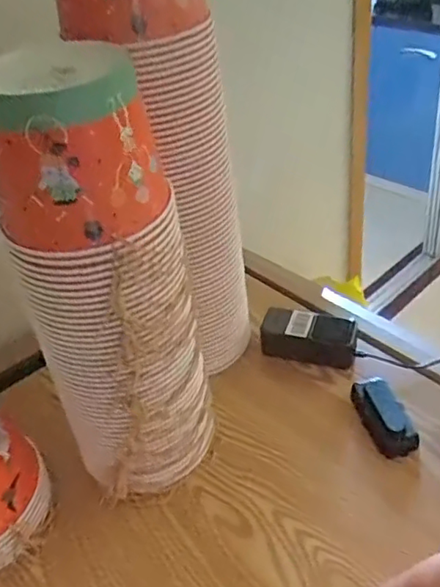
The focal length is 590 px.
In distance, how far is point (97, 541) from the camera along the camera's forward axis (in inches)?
25.95

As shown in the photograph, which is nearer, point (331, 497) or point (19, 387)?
point (331, 497)

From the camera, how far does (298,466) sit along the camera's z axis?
2.326ft

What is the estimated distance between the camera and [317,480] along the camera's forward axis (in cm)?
69.2

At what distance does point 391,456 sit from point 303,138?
4.223 feet

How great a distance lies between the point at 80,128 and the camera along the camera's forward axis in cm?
44.3

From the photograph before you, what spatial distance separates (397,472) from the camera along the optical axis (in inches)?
26.99

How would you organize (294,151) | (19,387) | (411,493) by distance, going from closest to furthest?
1. (411,493)
2. (19,387)
3. (294,151)

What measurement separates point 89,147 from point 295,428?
0.451m

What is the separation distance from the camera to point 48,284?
53.7 cm

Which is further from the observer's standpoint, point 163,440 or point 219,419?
point 219,419

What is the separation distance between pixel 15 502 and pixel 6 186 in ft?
1.121

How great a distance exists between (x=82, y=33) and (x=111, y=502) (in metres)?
0.502

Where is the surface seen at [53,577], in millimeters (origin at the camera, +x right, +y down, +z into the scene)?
(-170, 290, 642)

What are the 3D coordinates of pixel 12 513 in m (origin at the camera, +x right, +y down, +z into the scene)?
(-0.211, 0.223, 0.632)

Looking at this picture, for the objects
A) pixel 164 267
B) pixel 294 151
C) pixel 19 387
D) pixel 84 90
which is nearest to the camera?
pixel 84 90

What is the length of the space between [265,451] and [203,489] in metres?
0.087

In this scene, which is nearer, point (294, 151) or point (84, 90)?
point (84, 90)

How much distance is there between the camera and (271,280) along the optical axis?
3.201 ft

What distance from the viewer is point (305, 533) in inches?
25.30

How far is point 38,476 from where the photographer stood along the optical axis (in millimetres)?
659

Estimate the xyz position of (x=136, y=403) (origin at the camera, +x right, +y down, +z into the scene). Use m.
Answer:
(-0.082, 0.109, 0.601)

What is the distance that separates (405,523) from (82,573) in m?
0.340
